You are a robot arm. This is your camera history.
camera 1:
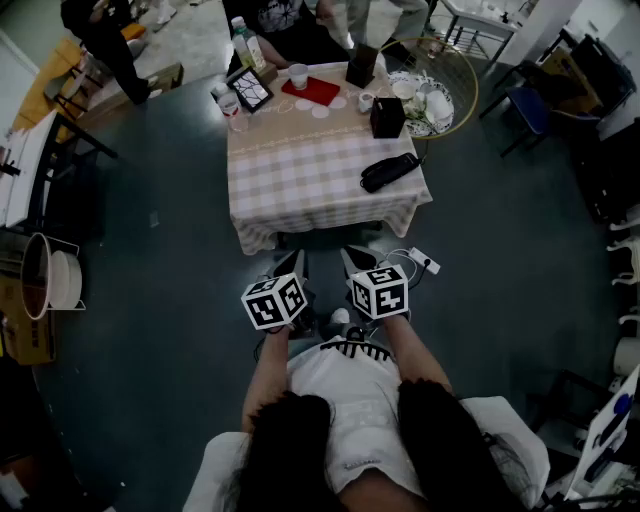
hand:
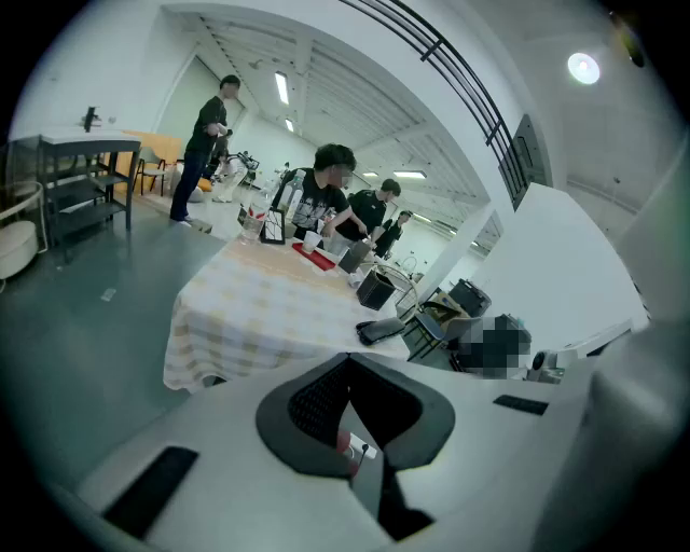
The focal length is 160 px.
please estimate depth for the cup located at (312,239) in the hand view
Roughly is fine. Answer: 0.7 metres.
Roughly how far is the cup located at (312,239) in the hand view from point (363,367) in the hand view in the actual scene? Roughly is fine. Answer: 0.6 metres.
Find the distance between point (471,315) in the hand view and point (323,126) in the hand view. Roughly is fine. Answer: 5.1 metres.
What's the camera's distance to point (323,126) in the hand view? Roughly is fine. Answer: 3.2 metres.
